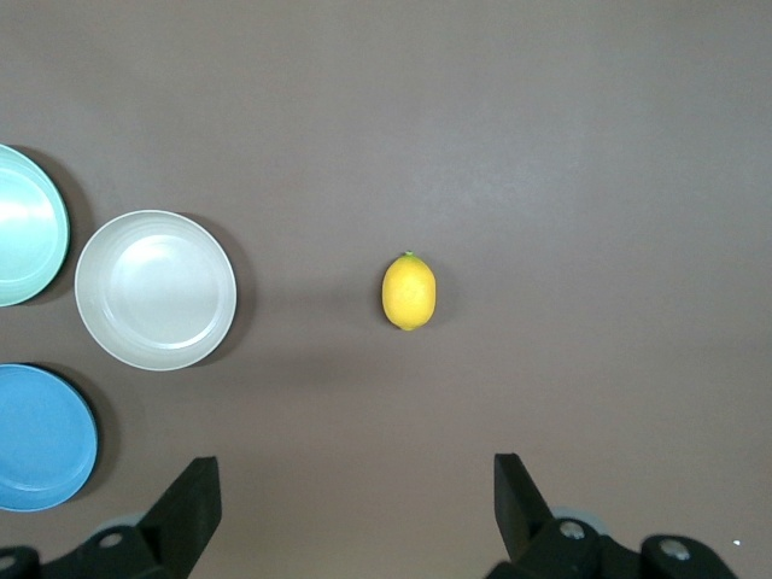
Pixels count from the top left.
Between the lemon and the plate at pixel [153, 276], which is tinier in actual size?
The lemon
Moving the plate at pixel [153, 276] horizontally to reach the lemon: right or left?
Right
